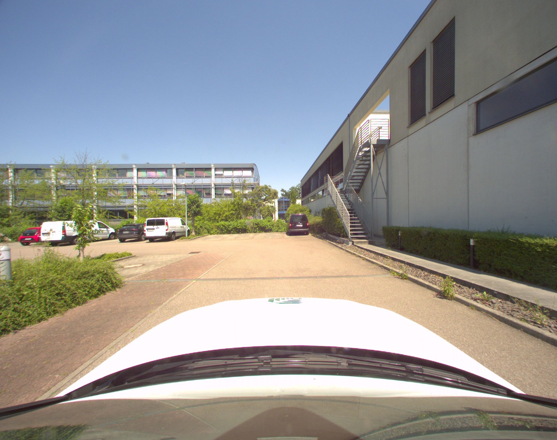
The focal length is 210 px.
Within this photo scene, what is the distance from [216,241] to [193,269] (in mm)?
8744

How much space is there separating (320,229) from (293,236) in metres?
2.31

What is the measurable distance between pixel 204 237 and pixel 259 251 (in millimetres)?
11026

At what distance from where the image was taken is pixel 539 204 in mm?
4762

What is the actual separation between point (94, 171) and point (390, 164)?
35245 mm

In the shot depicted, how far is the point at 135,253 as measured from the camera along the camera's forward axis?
11.3m

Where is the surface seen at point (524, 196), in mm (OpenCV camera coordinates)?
(5847, -526, 5041)

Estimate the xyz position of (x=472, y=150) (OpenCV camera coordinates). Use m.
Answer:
(5.76, -2.05, 6.34)

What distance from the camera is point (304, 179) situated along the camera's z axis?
4118cm

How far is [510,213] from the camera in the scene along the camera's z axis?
5.34 metres

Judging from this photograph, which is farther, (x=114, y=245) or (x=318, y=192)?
(x=318, y=192)

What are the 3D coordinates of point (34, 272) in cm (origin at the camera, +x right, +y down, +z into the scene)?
(-478, 101, 401)

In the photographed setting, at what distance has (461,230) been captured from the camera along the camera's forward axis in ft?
18.5

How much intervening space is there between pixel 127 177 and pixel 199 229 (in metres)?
20.4

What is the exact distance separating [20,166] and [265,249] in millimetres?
45096

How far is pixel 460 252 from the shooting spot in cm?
546

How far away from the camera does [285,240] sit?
14.6m

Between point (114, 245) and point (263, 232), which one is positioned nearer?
point (114, 245)

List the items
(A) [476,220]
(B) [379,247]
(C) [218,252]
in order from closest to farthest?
(A) [476,220] < (B) [379,247] < (C) [218,252]

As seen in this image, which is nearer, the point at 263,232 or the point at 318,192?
the point at 263,232

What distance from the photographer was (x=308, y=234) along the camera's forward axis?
17787mm

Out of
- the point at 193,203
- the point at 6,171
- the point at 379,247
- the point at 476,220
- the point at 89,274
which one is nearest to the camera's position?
the point at 89,274

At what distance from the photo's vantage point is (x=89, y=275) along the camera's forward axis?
4422mm
